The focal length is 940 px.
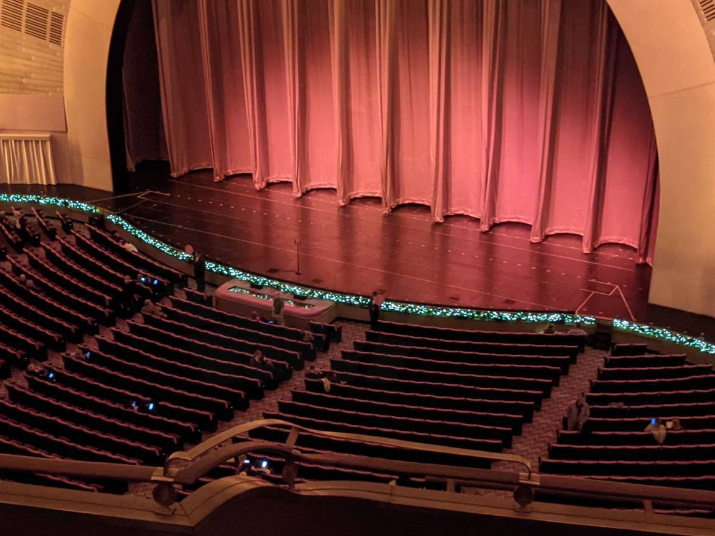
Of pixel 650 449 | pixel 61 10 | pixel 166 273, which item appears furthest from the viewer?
pixel 61 10

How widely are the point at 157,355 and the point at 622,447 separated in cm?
590

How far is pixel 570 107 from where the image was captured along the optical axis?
18.1 meters

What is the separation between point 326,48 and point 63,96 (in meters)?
5.75

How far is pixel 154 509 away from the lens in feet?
12.3

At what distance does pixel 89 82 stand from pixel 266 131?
13.2ft

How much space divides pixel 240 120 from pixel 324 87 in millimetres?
2420

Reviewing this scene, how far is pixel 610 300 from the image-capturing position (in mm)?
15549

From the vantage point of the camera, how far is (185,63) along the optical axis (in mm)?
21976

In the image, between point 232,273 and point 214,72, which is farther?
point 214,72

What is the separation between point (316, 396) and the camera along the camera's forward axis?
1056 cm

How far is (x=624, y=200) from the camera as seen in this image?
1779cm

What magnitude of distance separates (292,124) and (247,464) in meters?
15.6

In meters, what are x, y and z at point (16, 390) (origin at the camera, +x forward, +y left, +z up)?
(10.29, 3.81, -1.37)

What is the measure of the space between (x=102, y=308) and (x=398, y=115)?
28.5ft

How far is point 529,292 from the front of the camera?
15.6 metres

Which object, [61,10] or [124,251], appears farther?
[61,10]

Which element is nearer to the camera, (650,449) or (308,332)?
(650,449)

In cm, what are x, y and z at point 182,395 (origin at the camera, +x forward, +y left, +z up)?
(1035, 195, -142)

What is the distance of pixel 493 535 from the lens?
4.25 meters

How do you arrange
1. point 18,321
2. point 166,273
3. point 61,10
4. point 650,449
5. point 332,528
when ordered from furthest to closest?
point 61,10 → point 166,273 → point 18,321 → point 650,449 → point 332,528

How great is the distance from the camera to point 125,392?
10541 millimetres

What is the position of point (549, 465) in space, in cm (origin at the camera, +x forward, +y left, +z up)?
(837, -168, -174)
